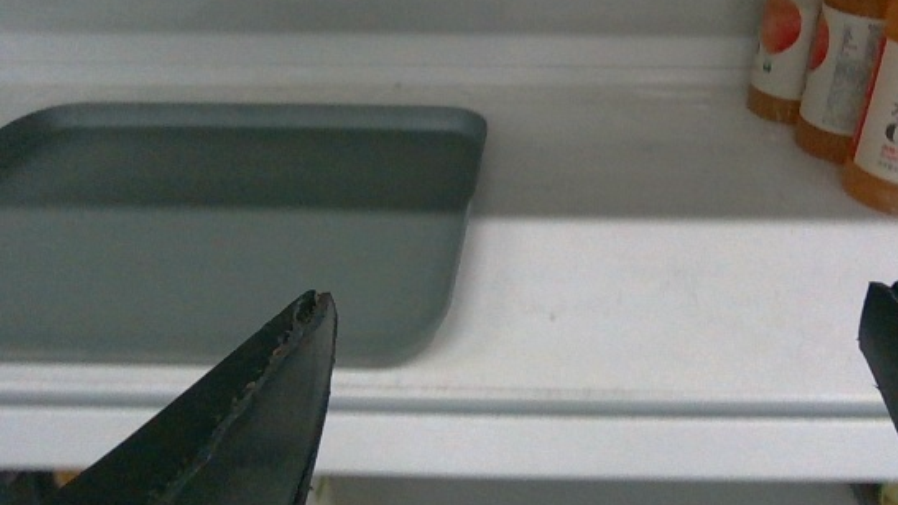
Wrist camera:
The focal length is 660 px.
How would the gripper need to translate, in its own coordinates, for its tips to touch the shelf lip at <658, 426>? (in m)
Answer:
0.040 right / 0.167 down / 0.107 forward
